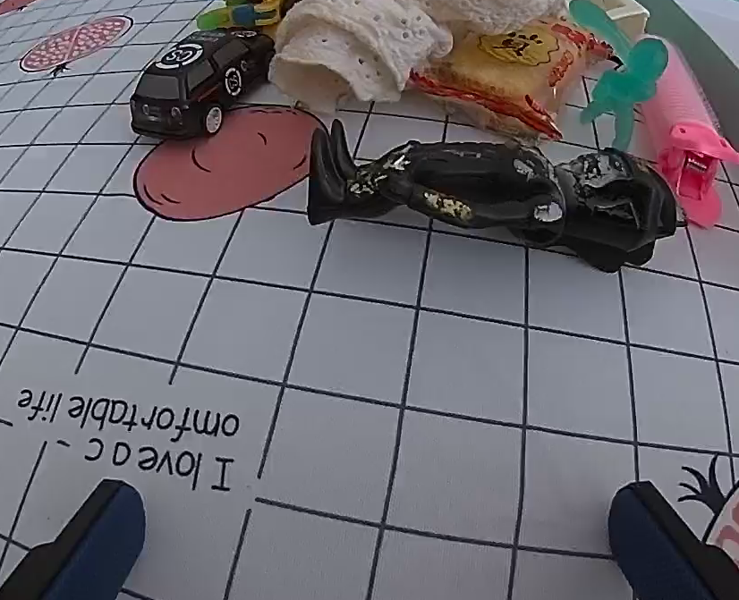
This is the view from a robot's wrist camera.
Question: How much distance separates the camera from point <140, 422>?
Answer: 12.6 cm from the camera.

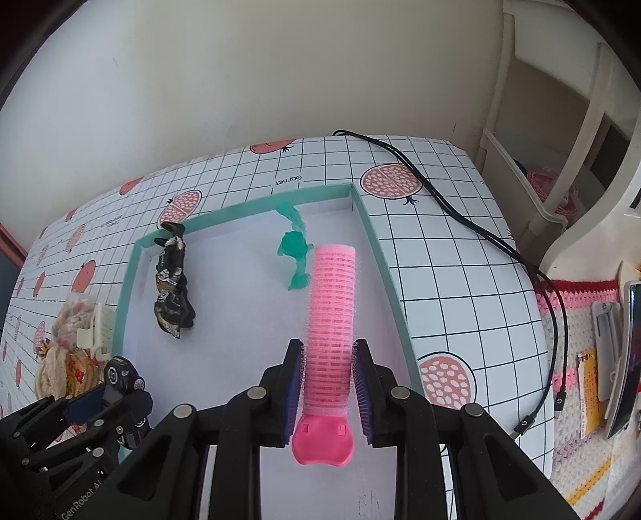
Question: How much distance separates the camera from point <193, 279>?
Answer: 20.4 cm from the camera.

